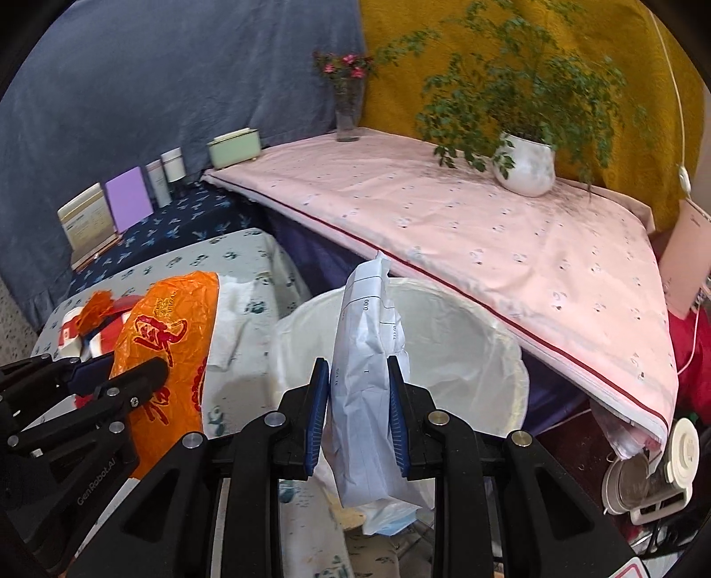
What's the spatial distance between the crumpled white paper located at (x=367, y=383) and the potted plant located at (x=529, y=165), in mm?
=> ~601 millimeters
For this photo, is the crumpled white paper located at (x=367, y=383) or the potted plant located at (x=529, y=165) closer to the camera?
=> Looks like the crumpled white paper.
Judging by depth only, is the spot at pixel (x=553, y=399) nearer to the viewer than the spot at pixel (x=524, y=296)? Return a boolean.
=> False
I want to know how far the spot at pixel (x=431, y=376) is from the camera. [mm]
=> Approximately 394 millimeters.
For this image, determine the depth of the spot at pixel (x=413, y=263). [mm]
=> Roughly 345 millimeters from the viewpoint.
